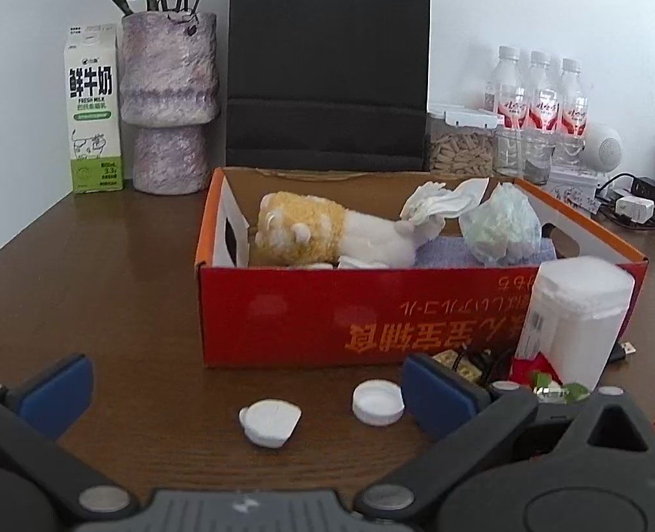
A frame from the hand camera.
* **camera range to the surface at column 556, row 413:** 4 in
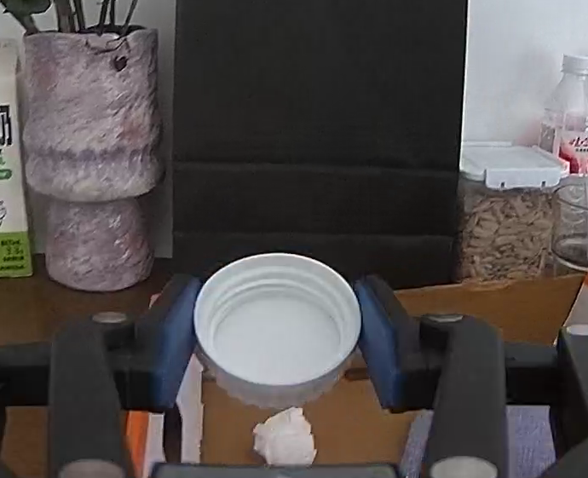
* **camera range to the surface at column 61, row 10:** 19 in
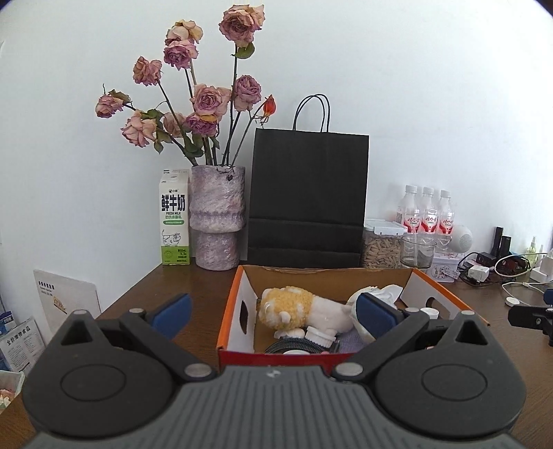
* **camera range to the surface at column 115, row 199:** 27 in
